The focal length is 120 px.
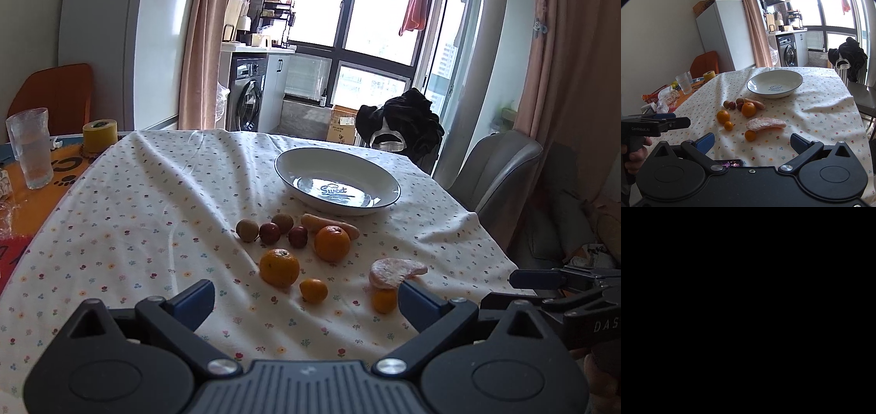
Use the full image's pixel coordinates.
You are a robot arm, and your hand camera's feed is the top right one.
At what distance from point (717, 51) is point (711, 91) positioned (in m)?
0.90

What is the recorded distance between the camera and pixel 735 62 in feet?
3.99

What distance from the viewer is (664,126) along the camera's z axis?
14.0 cm

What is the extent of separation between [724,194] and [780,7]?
335.7cm

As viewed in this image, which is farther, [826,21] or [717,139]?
[826,21]

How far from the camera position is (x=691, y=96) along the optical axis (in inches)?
22.28

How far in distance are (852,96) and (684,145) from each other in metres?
0.42

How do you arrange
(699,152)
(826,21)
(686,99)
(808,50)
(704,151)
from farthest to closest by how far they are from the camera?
1. (808,50)
2. (826,21)
3. (686,99)
4. (704,151)
5. (699,152)

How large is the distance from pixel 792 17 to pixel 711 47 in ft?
7.24

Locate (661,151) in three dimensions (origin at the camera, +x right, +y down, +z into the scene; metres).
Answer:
(-0.069, 0.036, 0.066)

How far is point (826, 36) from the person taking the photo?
2.00 m

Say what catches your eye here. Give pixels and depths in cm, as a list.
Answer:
- plate (758, 82): 48.3 cm
- phone (731, 163): 21.4 cm
- worktop (819, 111): 28.9 cm

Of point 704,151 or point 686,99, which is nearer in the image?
point 704,151

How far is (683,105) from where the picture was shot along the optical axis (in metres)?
0.51

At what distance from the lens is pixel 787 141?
0.795 feet

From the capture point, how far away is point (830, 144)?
0.20 m

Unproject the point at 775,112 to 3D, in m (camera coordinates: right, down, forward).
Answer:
(0.068, 0.022, 0.333)

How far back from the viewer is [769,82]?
487 millimetres
